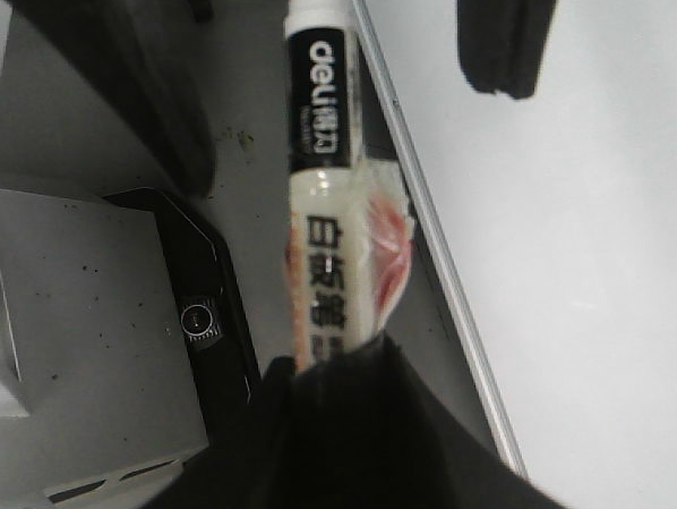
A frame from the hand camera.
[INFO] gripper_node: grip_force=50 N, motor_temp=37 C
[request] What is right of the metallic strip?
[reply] A smooth white surface
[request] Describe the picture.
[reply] A dark gripper is in front of a white-and-black deli marker with Chinese lettering, beside a white surface with a metallic edge.
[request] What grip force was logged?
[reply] 50 N
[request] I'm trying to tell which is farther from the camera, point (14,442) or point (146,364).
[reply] Point (146,364)
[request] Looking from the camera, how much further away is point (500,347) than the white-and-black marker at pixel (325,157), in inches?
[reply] 11.7 inches
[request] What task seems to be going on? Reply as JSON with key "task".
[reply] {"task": "gripping or handling a marker"}
